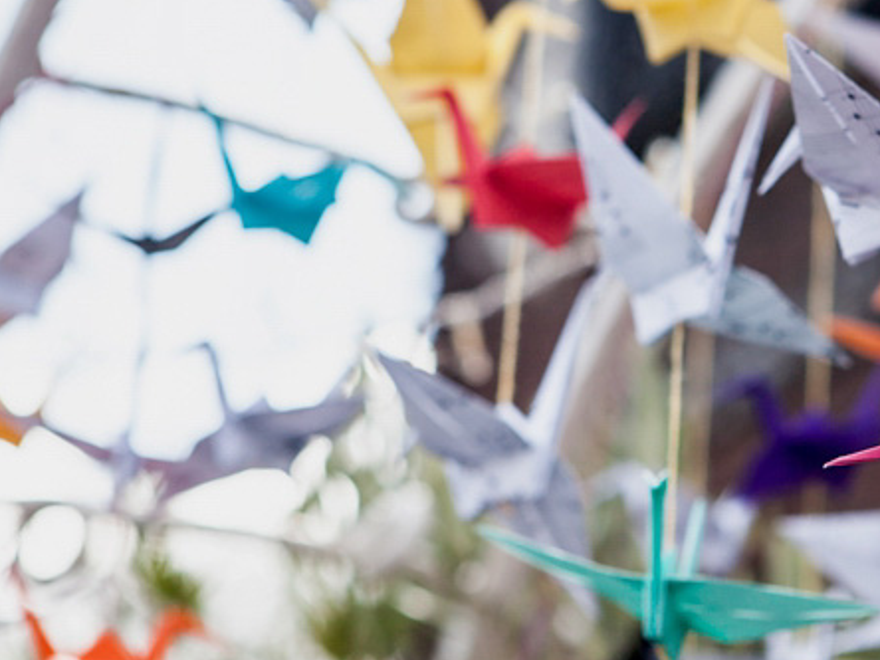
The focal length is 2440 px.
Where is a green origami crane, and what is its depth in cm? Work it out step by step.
Position in the image: (684, 589)
Opposite edges: (486, 538), (871, 613)
Apparent span = √((871 − 486)² + (613 − 538)²) = 392 px
Physical span ≈ 12.2 cm
Depth = focal length × physical span / apparent span = 2440 × 12.2 / 392 = 75.9 cm
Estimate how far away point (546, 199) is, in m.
0.923
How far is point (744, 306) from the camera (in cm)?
79.5
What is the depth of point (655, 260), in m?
0.793
